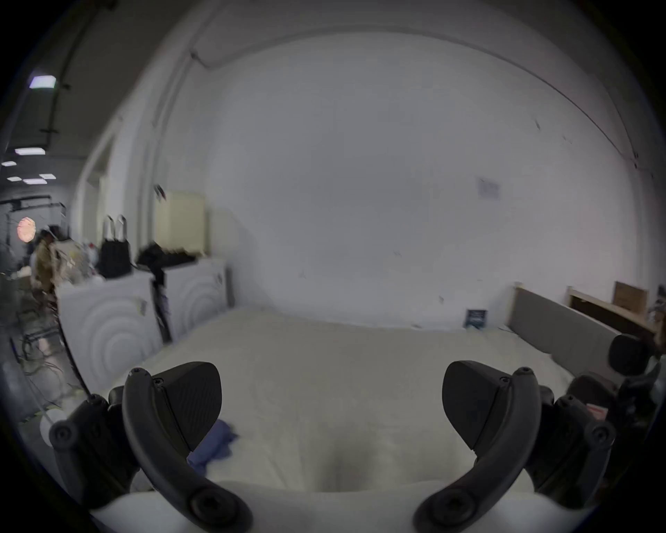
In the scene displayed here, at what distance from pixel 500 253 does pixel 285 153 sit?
5.725 ft

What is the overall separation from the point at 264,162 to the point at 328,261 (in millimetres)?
921

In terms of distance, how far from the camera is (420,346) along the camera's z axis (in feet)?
3.40

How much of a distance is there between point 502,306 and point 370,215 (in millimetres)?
1192

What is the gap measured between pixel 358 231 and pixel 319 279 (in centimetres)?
41.1

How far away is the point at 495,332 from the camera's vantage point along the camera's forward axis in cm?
105.3

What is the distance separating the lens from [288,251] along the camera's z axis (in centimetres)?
135.5

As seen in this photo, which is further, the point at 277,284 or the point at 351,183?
the point at 277,284

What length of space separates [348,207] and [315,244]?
33.3 centimetres

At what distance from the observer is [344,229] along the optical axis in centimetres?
127.3

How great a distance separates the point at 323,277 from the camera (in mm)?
1323

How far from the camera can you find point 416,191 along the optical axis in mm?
1165

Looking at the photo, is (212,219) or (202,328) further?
(212,219)

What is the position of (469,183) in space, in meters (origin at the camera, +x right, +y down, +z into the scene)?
(0.955, -0.590, 1.083)

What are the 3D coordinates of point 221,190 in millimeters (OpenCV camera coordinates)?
(-948, -654, 1420)

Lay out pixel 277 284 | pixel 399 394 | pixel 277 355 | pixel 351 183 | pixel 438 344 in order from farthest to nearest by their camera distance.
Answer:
pixel 277 284 > pixel 351 183 > pixel 438 344 > pixel 277 355 > pixel 399 394

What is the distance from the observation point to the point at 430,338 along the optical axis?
3.724 feet

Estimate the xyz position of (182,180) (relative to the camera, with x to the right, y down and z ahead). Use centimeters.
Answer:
(-154.6, -88.7, 149.8)

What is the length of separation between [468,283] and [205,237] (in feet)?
6.93

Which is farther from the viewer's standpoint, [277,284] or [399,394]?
[277,284]

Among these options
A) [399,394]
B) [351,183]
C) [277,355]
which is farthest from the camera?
[351,183]

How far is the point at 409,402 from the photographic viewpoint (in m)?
0.58

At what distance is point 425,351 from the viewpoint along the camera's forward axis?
0.96m
